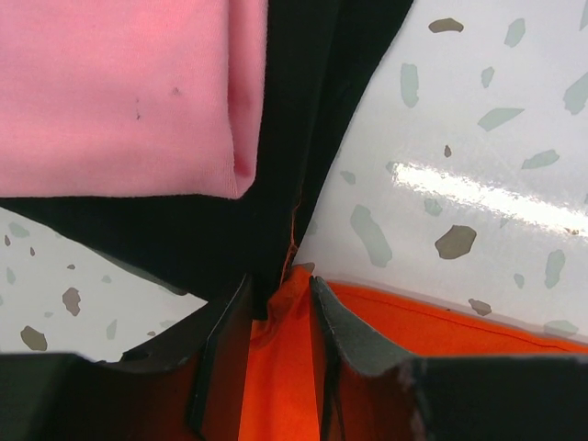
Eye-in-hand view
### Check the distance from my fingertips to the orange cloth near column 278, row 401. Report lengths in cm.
Approximately 8.1 centimeters.

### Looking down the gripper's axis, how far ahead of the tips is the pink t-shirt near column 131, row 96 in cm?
Approximately 2.2 centimeters.

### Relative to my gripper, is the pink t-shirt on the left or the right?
Left.

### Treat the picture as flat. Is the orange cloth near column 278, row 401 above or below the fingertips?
Below.

